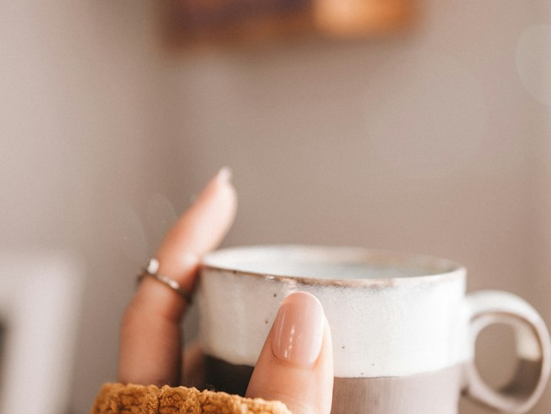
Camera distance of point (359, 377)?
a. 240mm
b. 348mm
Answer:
a
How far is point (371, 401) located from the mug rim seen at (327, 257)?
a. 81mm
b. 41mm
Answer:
a
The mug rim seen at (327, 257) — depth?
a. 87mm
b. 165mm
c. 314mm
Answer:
c
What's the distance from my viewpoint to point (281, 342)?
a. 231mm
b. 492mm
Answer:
a
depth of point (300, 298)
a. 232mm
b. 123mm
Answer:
a
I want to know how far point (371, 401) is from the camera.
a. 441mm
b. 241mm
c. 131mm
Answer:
b
